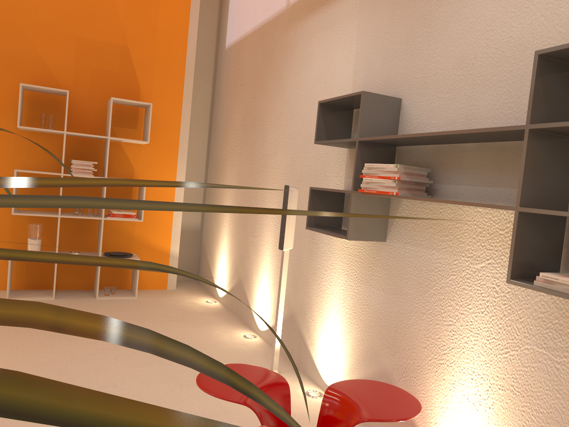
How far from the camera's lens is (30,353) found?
3372mm

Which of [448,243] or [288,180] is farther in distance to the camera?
[288,180]

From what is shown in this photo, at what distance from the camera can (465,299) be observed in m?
2.18

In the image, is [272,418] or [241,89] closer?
[272,418]

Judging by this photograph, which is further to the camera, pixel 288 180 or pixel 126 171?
pixel 126 171

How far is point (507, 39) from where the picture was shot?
2070 mm

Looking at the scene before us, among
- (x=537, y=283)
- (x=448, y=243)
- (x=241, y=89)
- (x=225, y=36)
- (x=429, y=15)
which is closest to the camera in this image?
(x=537, y=283)

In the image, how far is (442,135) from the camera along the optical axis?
2059 millimetres

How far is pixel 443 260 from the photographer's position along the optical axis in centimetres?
233

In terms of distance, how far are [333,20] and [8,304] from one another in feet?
11.4

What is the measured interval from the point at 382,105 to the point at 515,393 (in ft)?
4.96

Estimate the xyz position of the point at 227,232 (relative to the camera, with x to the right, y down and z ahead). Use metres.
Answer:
(-0.60, 0.20, 5.18)

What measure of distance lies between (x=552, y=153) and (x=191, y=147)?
4869 millimetres

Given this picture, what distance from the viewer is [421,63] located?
8.38 ft

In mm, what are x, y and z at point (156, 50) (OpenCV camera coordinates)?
(-1376, -1759, 5316)

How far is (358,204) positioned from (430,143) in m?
0.50

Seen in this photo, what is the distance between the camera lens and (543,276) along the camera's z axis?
1574mm

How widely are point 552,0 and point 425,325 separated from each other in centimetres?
150

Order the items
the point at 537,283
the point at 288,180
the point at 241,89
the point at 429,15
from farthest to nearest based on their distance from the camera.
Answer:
1. the point at 241,89
2. the point at 288,180
3. the point at 429,15
4. the point at 537,283

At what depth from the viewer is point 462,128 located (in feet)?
7.43

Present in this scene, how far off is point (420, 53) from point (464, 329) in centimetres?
140

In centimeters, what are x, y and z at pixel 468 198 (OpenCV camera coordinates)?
(82, -7, 221)

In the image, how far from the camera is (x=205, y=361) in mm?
301
